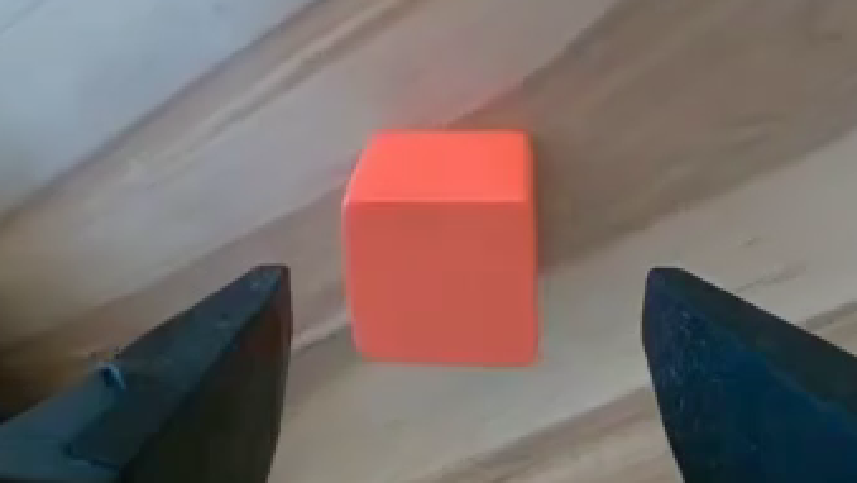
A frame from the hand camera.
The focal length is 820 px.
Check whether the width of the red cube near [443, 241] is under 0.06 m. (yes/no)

yes

